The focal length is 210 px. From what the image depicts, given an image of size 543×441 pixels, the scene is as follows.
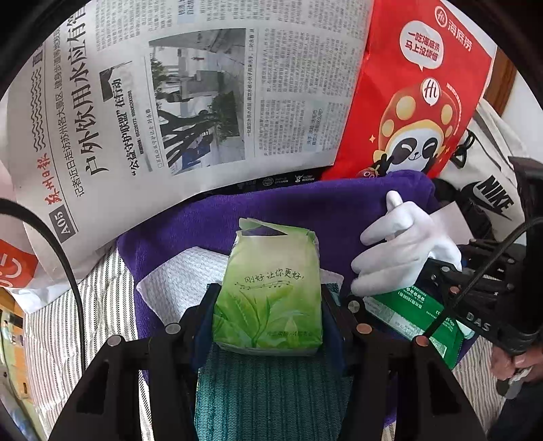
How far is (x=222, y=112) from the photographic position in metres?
0.122

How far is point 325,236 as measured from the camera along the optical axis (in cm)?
19.1

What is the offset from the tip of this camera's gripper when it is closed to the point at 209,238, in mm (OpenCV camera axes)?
(-49, -32, 38)

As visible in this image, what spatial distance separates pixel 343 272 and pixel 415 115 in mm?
184

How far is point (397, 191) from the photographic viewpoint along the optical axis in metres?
0.212

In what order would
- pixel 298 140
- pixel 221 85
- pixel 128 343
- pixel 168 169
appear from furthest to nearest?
pixel 298 140
pixel 168 169
pixel 221 85
pixel 128 343

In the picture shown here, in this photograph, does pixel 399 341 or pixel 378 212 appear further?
pixel 378 212

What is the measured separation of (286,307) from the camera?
0.095 m

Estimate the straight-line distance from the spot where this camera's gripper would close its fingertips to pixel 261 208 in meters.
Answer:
0.074

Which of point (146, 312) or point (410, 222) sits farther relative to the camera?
point (410, 222)

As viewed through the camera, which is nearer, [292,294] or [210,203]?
[292,294]

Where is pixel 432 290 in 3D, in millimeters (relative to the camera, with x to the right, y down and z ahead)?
(154, 52, 145)

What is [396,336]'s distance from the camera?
134 millimetres

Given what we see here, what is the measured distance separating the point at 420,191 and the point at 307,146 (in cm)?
16.9

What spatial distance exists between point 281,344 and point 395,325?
11.1 cm

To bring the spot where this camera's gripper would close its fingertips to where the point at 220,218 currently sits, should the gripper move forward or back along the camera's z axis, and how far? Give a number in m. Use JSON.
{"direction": "forward", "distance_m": 0.037}

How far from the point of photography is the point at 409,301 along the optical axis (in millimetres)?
146

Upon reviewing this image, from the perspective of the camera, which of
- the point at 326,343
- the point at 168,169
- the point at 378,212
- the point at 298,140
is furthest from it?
the point at 378,212

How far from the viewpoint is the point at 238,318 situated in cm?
9.3

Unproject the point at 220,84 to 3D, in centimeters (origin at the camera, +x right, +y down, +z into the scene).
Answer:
(-3.1, -9.7, 10.6)

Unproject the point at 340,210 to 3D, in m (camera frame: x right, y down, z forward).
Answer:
(0.073, -0.026, 0.203)

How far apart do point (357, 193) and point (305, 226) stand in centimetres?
6.9

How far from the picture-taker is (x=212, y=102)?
114 mm

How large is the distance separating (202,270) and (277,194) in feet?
0.291

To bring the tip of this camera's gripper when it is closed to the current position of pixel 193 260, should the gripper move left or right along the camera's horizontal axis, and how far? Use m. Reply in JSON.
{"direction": "left", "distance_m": 0.055}

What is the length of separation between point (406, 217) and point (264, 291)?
134 mm

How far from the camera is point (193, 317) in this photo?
0.273 feet
